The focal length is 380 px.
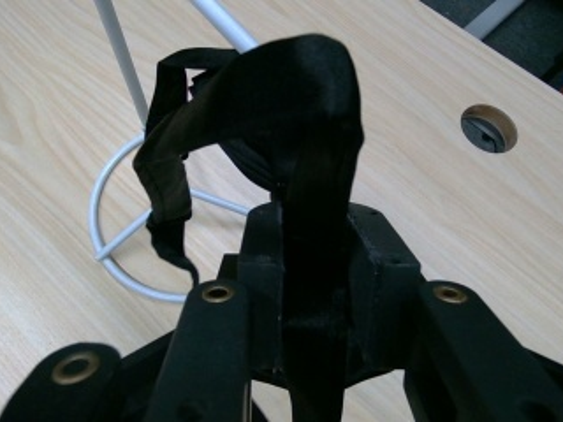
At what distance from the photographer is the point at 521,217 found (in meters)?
0.295

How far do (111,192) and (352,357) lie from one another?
23.8cm

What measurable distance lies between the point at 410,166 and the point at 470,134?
0.085 meters

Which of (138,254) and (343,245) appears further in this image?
(138,254)

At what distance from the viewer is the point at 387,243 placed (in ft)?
0.276

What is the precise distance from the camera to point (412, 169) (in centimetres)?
30.4

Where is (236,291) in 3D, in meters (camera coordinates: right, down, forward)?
(-0.009, 0.015, 0.074)

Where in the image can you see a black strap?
(294,106)

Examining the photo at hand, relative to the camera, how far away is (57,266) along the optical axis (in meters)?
0.252

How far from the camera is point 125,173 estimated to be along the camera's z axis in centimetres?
28.2

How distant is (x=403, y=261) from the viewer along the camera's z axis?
0.253 ft

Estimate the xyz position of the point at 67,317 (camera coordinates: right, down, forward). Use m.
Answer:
(-0.136, 0.068, 0.240)

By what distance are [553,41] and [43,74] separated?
1594 mm

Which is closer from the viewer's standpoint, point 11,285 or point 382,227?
point 382,227

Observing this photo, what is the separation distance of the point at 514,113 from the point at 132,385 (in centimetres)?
37.5

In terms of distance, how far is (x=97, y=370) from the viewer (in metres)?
0.057

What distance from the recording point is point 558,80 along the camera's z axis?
3.178ft

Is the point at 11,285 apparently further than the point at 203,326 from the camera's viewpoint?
Yes
